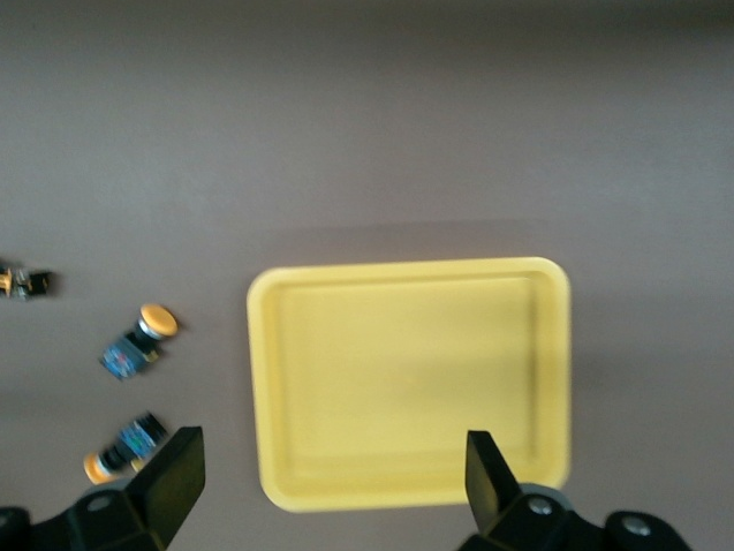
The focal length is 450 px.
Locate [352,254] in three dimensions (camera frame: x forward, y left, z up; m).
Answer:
(0.485, 0.016, 0.023)

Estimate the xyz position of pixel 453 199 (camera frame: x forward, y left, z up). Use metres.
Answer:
(0.481, -0.093, 0.081)

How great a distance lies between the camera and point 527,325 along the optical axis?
0.493 m

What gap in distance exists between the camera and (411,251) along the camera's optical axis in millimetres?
486

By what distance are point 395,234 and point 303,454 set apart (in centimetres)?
27.0

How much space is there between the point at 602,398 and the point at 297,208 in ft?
1.322

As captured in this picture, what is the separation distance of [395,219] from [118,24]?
1.162 ft

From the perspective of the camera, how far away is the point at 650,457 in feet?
1.670

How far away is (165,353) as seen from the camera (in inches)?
19.46

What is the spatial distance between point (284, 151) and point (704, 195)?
46.1 centimetres

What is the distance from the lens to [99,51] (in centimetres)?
46.5

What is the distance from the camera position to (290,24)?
0.464 metres

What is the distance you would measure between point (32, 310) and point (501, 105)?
558 mm

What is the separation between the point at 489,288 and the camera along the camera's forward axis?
1.601 ft

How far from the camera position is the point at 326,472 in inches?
19.98

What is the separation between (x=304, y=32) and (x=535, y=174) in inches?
11.29

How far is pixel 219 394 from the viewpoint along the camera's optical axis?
499 millimetres

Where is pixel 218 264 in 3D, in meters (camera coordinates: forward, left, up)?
(0.486, 0.162, 0.012)
